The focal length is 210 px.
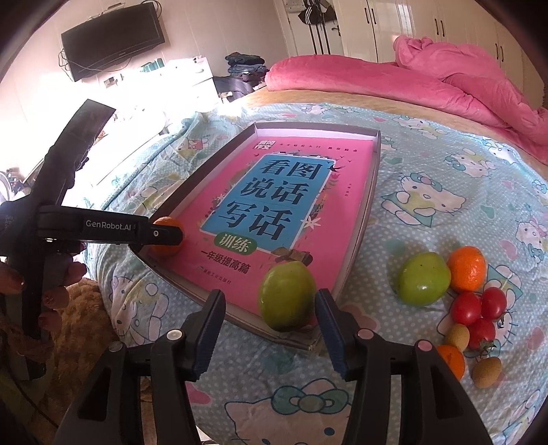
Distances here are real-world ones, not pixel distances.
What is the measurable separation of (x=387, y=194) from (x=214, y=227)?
0.665 feet

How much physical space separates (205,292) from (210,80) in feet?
5.387

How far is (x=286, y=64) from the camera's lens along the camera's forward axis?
2.117 ft

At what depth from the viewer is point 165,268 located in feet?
0.682

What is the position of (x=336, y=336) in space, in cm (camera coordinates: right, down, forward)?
(2.6, 3.9, 7.6)

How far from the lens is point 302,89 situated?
63.7cm

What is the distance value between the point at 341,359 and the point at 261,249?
139 millimetres

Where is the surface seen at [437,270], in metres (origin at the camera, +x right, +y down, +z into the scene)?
(0.124, 0.023, 0.120)

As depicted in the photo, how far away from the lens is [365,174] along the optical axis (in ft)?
0.765

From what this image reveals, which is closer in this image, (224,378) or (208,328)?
(208,328)

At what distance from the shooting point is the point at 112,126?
2.805 feet

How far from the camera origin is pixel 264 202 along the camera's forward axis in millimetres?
236

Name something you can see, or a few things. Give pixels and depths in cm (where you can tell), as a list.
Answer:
- pink quilt (445, 78)
- green fruit (286, 296): 12.4 cm

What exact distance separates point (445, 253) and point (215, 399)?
24.2 centimetres

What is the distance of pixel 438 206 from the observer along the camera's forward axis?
0.619 ft

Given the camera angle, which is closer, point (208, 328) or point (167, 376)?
point (167, 376)

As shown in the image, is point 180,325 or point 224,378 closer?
point 224,378

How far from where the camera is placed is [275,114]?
0.446m
